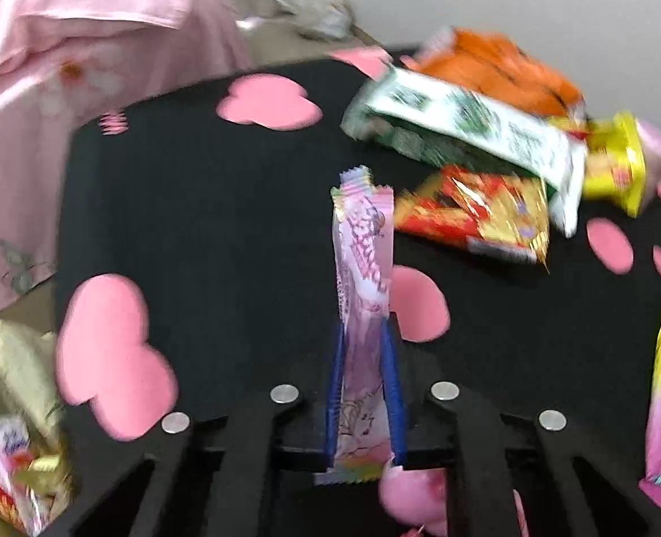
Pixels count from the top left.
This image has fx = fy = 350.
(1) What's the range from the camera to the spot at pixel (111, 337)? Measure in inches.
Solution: about 5.5 inches
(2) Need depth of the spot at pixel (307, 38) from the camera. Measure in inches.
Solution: about 58.0 inches
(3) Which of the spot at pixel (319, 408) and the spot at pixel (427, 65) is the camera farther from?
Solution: the spot at pixel (427, 65)
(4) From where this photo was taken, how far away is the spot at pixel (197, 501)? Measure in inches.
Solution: about 2.3 inches
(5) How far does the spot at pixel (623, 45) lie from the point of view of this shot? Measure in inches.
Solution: about 15.9 inches
